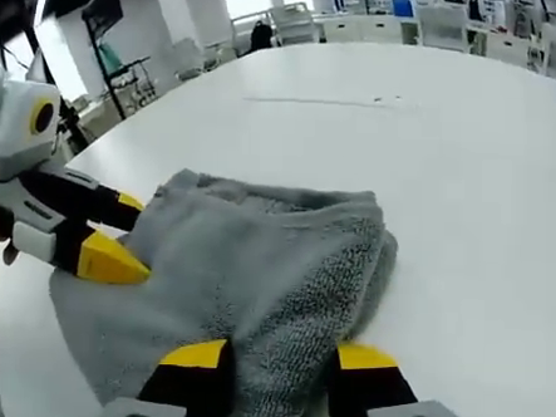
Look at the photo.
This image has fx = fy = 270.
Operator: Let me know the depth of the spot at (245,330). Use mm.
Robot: 105 millimeters
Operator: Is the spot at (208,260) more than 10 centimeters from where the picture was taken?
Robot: yep
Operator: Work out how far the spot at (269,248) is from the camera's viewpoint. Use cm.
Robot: 12.6 centimeters
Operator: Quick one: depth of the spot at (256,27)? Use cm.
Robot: 231.6 centimeters
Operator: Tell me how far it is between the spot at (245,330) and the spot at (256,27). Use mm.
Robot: 2968 millimeters
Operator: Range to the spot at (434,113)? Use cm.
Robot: 28.6 centimeters
